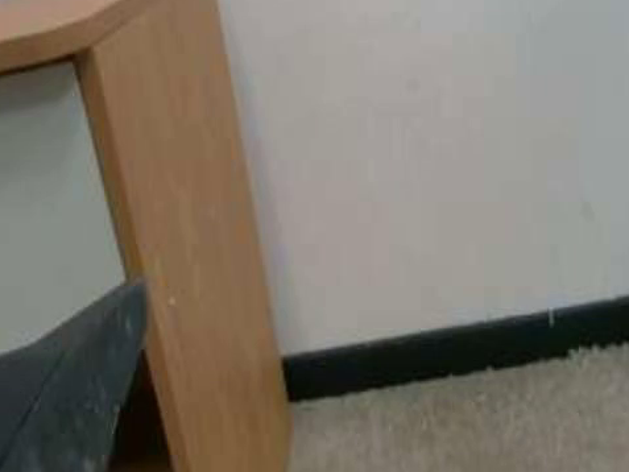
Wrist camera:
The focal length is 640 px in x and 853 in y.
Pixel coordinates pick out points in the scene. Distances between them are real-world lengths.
- point-to-point distance point (x=497, y=178)–point (x=243, y=389): 353 mm
- camera range to point (x=195, y=95): 571 mm
- depth to point (x=310, y=406): 837 mm
- distance between point (x=584, y=90) and point (x=21, y=303): 596 mm
